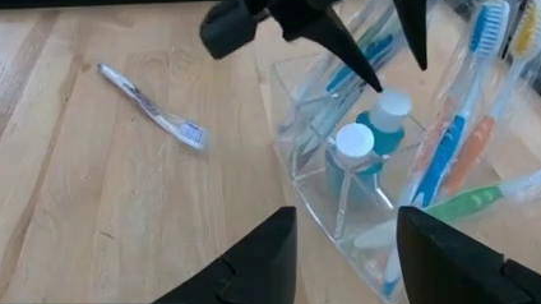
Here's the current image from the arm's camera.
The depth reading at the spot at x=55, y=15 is 538 mm.
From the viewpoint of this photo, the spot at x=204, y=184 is 335 mm away.
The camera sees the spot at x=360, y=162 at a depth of 255 mm.
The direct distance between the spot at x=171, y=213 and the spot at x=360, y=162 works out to 148 mm.
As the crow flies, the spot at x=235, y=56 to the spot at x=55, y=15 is 246 mm.
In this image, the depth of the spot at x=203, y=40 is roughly 231 mm.
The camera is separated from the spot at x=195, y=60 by 468 mm.
